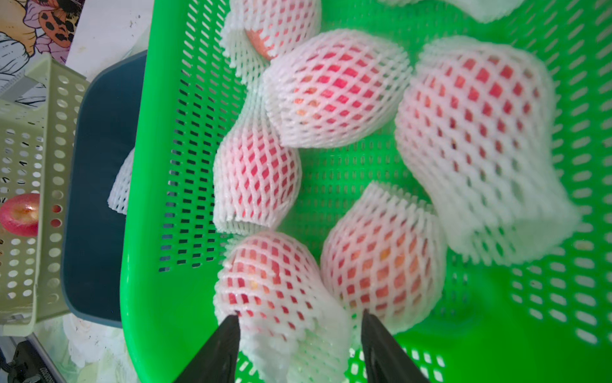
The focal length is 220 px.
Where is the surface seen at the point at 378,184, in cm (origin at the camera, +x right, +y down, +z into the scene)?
(4.6, -0.4, 14.0)

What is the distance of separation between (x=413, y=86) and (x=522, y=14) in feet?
0.279

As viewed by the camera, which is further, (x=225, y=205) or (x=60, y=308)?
(x=60, y=308)

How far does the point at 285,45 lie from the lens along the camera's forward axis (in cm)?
16.0

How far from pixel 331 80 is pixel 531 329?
169 millimetres

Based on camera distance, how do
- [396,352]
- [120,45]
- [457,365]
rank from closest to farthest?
[396,352]
[457,365]
[120,45]

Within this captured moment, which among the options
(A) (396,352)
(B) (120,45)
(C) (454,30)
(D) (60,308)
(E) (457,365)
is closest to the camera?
(A) (396,352)

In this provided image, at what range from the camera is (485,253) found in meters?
0.108

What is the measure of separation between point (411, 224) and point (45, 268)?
34.4cm

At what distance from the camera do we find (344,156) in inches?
7.63

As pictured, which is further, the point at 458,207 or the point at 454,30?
the point at 454,30

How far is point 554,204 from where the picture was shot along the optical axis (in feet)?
0.293

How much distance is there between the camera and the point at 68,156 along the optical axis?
9.74 inches

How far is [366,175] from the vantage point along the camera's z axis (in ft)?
0.607

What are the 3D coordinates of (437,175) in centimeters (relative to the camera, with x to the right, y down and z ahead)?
(6.7, -0.8, 11.3)

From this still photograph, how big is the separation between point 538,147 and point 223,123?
8.01 inches

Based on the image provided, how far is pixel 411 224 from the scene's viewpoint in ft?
0.393

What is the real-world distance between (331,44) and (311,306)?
0.475 ft

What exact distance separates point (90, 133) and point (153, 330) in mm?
245

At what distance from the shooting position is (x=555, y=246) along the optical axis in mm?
97

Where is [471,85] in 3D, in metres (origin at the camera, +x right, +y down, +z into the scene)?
(0.076, -0.046, 0.104)

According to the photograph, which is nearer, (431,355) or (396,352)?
(396,352)

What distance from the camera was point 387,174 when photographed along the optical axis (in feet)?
0.591
